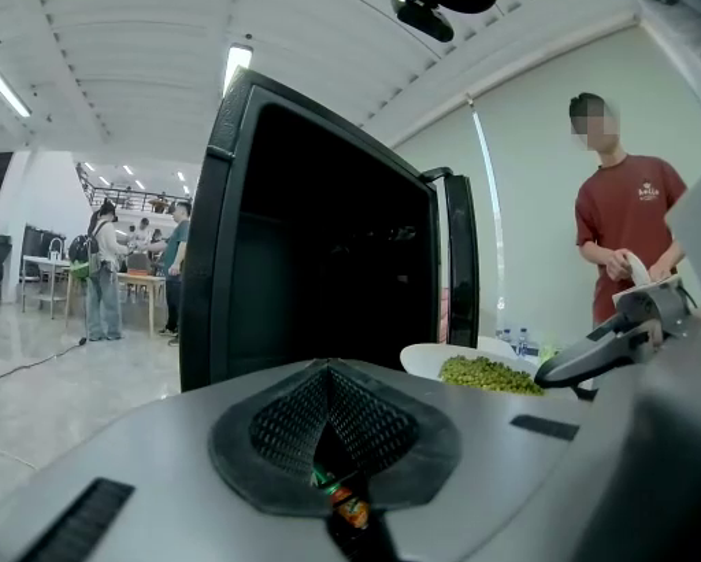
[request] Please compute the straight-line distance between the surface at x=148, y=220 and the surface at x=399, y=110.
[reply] The vector from the surface at x=148, y=220 to the surface at x=399, y=110 has a length of 13.0 feet.
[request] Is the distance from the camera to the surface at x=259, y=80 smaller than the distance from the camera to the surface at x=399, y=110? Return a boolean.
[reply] true
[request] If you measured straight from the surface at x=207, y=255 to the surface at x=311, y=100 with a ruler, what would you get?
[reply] The distance of the surface at x=207, y=255 from the surface at x=311, y=100 is about 0.6 feet.
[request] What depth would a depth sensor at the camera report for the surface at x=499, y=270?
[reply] From the look of it, the surface at x=499, y=270 is 4.5 feet from the camera.
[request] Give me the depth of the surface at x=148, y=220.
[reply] In camera coordinates, the surface at x=148, y=220 has a depth of 7.6 feet.
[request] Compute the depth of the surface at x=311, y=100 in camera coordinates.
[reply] Along the camera's viewing axis, the surface at x=311, y=100 is 0.6 feet out.
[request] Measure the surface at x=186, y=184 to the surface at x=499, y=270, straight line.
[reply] The surface at x=499, y=270 lies at a distance from the surface at x=186, y=184 of about 14.2 feet.
